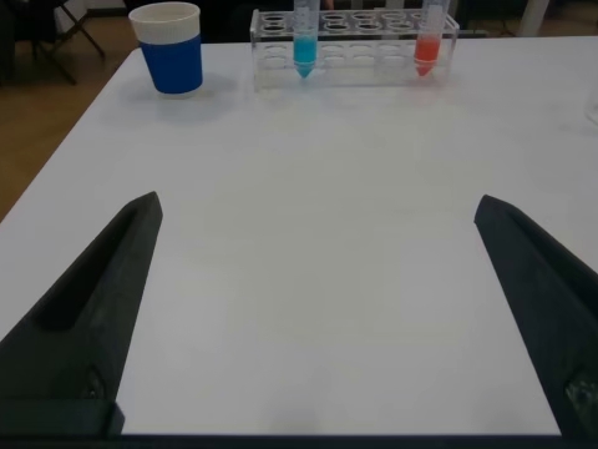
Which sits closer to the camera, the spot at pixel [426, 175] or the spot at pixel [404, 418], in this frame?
spot at pixel [404, 418]
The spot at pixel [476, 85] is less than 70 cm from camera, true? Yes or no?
yes
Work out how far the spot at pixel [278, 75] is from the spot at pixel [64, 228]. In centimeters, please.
32.3
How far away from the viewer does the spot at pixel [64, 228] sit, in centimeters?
32.1
